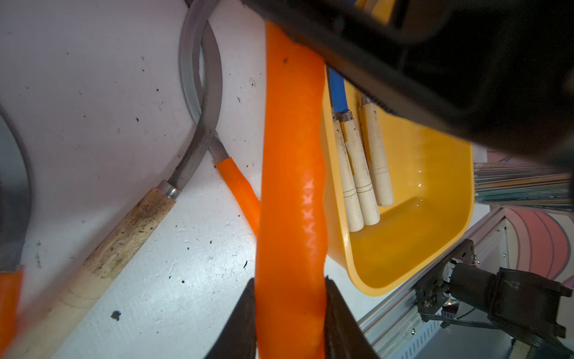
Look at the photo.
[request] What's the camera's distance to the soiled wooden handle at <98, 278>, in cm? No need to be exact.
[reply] 14 centimetres
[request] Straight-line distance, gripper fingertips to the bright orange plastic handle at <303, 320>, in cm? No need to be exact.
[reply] 2 centimetres
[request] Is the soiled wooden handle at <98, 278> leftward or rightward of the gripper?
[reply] left
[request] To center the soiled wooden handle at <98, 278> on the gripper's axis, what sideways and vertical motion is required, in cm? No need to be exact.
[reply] 13 centimetres left and 3 centimetres down
